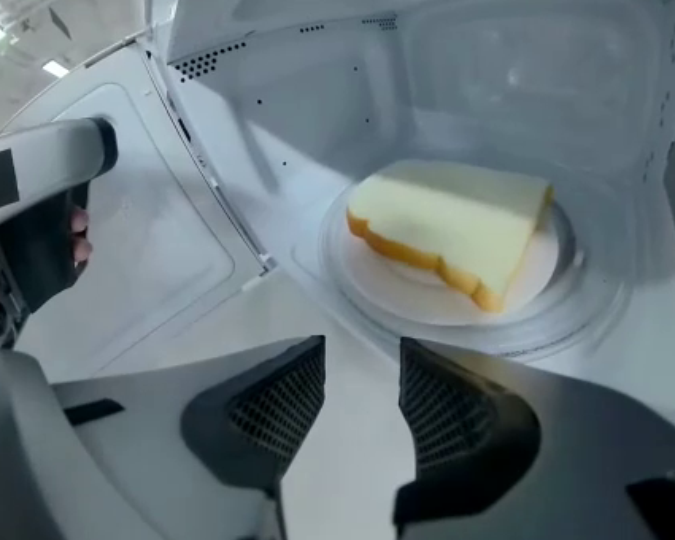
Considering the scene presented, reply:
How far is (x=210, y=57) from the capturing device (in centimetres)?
12.7

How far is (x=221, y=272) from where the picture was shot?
0.236 metres

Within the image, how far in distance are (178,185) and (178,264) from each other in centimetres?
7.5

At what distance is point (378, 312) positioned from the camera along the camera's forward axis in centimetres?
15.8

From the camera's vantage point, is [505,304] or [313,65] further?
[313,65]

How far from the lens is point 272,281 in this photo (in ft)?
0.858

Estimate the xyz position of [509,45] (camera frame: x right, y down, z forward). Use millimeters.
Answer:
(158, -203, 126)

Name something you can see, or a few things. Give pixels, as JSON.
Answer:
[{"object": "white plate", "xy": [543, 270]}]

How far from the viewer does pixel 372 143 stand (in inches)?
10.82

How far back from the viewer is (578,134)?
13.4 centimetres

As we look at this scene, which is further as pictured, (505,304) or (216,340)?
(216,340)

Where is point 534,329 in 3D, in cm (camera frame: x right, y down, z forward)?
(10.7, 3.9, 11.0)

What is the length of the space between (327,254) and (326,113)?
15.0cm

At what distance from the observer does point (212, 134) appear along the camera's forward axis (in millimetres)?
160

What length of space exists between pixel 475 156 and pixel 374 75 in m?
0.159

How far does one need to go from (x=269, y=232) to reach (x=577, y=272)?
0.257 m

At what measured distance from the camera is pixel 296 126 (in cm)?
20.6
